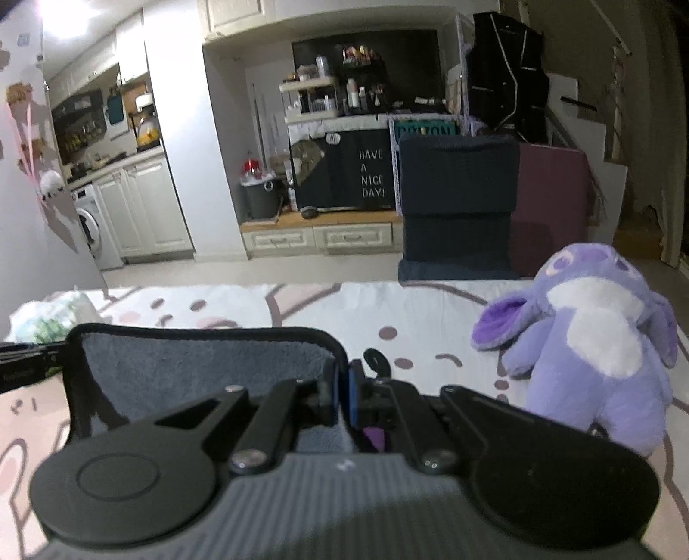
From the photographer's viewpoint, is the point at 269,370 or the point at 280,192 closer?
the point at 269,370

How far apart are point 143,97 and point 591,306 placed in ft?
8.245

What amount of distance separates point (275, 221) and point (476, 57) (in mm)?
1570

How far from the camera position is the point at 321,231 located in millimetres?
1971

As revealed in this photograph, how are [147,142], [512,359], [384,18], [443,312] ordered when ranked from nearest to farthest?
[512,359], [443,312], [384,18], [147,142]

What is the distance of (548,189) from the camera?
1.348 m

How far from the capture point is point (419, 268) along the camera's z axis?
1.027m

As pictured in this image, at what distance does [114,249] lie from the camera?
7.531 feet

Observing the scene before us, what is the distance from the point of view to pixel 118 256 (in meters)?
2.344

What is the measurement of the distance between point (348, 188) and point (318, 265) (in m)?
0.508

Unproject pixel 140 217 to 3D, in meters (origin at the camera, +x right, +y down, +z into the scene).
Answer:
(-1.614, -0.590, 2.110)

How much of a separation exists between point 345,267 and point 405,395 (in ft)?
6.102

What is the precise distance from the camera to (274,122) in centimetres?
203.2

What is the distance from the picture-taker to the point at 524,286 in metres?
0.369

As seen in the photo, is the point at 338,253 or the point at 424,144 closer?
the point at 424,144

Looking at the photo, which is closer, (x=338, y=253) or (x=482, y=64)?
(x=482, y=64)

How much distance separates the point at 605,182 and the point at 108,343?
7.652 ft

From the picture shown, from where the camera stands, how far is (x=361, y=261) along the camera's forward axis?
1966mm

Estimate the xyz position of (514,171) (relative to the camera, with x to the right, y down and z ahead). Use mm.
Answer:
(525, -375, 845)

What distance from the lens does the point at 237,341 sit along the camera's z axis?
0.171 metres

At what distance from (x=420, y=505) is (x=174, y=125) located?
2237 mm

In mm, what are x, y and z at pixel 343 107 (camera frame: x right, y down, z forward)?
(-10, -1090, 1663)

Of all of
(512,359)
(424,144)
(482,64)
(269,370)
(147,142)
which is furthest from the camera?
(147,142)
